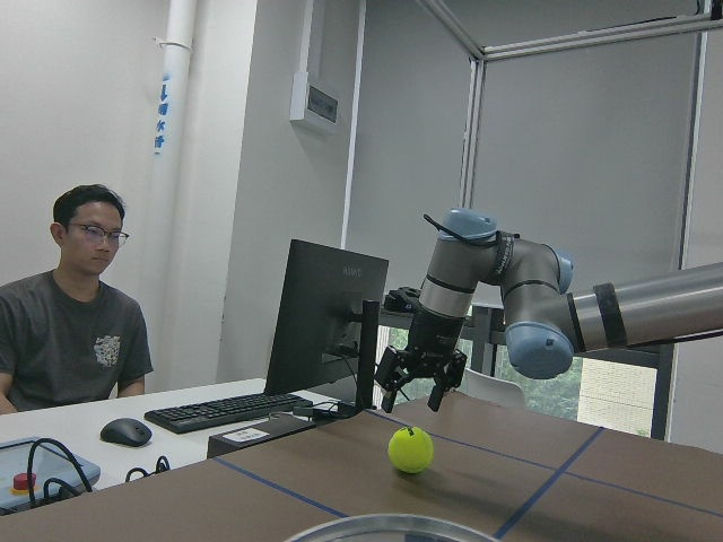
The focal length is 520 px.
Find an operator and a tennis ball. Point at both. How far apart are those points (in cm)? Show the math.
Operator: pixel (80, 305), depth ≈ 154.9 cm
Tennis ball: pixel (409, 448), depth ≈ 77.1 cm
Difference in the image plane ≈ 91.5 cm
Depth difference = 154.9 - 77.1 = 77.8 cm
Distance = √(difference in the image plane² + depth difference²) = √(91.5² + 77.8²) = 120.1 cm
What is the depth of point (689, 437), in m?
2.056
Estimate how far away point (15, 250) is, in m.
2.156
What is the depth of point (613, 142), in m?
2.398
